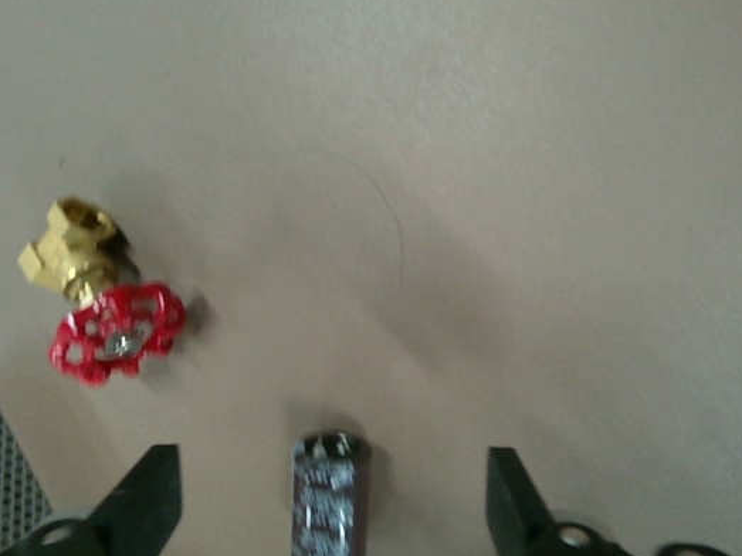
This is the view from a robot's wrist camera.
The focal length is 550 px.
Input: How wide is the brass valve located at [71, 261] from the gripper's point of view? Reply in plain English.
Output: I'd say 3.3 centimetres.
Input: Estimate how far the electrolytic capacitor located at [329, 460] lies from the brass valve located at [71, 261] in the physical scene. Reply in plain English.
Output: Close to 12.9 centimetres.
